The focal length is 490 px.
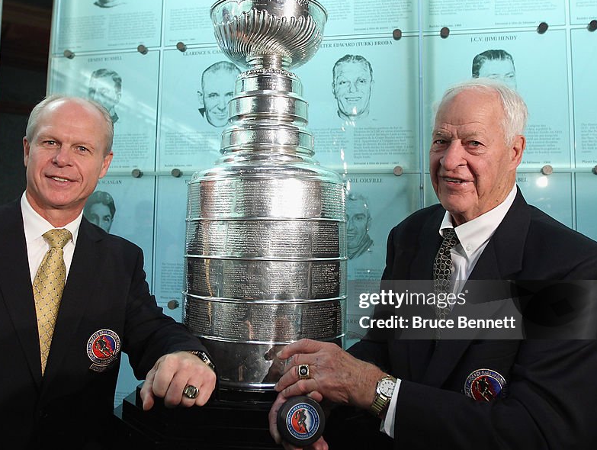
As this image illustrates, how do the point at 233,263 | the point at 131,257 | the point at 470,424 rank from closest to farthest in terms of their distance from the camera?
the point at 470,424, the point at 233,263, the point at 131,257

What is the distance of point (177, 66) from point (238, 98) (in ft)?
3.31

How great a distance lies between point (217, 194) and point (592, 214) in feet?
5.18

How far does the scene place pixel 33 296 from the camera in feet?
4.52

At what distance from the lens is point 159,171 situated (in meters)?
2.35

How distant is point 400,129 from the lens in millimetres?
2182

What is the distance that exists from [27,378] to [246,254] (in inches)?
27.5

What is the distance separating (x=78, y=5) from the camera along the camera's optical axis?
244 cm

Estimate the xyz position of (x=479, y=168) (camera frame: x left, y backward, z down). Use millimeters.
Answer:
(-510, -1412, -161)

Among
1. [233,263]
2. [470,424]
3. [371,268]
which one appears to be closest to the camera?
[470,424]

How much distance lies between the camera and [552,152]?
2098mm

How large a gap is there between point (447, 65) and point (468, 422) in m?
1.56

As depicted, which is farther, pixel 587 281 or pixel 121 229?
pixel 121 229

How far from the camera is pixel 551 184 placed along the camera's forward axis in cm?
210

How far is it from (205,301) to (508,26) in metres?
1.75

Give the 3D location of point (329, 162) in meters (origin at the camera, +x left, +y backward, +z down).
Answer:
(-0.14, -2.22, -0.28)

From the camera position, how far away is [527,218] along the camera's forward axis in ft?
4.73

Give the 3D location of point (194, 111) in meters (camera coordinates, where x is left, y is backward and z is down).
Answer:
(0.50, -2.33, -0.55)

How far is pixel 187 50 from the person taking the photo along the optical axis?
234 centimetres

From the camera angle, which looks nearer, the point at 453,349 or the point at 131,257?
the point at 453,349

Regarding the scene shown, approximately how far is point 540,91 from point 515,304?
3.94 ft

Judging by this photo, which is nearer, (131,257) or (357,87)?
(131,257)

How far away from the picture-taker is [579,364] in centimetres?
119
